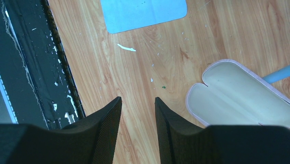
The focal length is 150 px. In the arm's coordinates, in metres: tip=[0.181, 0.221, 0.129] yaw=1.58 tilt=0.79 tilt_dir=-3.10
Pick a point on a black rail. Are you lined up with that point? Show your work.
Black rail: at (31, 68)
Where the gripper would land if it went straight down: (142, 87)
Gap right in the image ≈ -0.206 m
Gap up in the image ≈ 0.033 m
Image right, in the arm's axes = (cos(yaw), sin(yaw)) = (cos(1.58), sin(1.58)) = (-0.009, 1.000)
Image up, in the arm's axes = (-sin(yaw), cos(yaw)) = (-1.000, -0.009)
Move = gap right × image right + gap up × image up = -0.206 × (-0.009, 1.000) + 0.033 × (-1.000, -0.009) = (-0.031, -0.206) m
Target = tip + move = (0.181, 0.221) + (-0.031, -0.206) = (0.150, 0.015) m
Distance to move = √((-0.031)² + (-0.206)²) = 0.208 m
Lined up (within 0.02 m)? 0.208 ≥ 0.02, so no
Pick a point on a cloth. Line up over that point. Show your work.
Cloth: at (144, 12)
Where the gripper would land if it went straight down: (142, 87)
Gap right in the image ≈ 0.003 m
Gap up in the image ≈ 0.129 m
Image right, in the arm's axes = (cos(yaw), sin(yaw)) = (cos(1.58), sin(1.58)) = (-0.009, 1.000)
Image up, in the arm's axes = (-sin(yaw), cos(yaw)) = (-1.000, -0.009)
Move = gap right × image right + gap up × image up = 0.003 × (-0.009, 1.000) + 0.129 × (-1.000, -0.009) = (-0.129, 0.002) m
Target = tip + move = (0.181, 0.221) + (-0.129, 0.002) = (0.052, 0.223) m
Distance to move = √((-0.129)² + 0.002²) = 0.129 m
Lined up before the move (within 0.02 m)? 0.129 ≥ 0.02, so no
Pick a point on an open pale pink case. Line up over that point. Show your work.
Open pale pink case: at (239, 97)
Where the gripper would land if it went straight down: (142, 87)
Gap right in the image ≈ 0.167 m
Gap up in the image ≈ -0.016 m
Image right, in the arm's axes = (cos(yaw), sin(yaw)) = (cos(1.58), sin(1.58)) = (-0.009, 1.000)
Image up, in the arm's axes = (-sin(yaw), cos(yaw)) = (-1.000, -0.009)
Move = gap right × image right + gap up × image up = 0.167 × (-0.009, 1.000) + (-0.016) × (-1.000, -0.009) = (0.014, 0.167) m
Target = tip + move = (0.181, 0.221) + (0.014, 0.167) = (0.195, 0.388) m
Distance to move = √(0.014² + 0.167²) = 0.168 m
Lined up before the move (within 0.02 m)? 0.168 ≥ 0.02, so no
